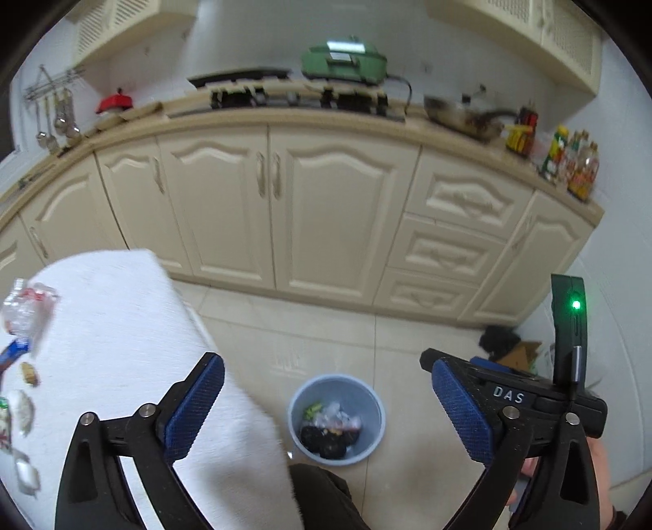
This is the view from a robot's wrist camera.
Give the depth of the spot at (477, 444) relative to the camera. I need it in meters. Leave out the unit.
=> 0.063
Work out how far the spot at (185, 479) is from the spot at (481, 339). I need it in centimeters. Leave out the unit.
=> 123.7
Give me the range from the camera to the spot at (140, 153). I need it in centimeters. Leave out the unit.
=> 57.8
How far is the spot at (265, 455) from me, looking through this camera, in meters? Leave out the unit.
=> 0.144
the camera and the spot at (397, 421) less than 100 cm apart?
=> Yes
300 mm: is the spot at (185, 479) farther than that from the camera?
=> No
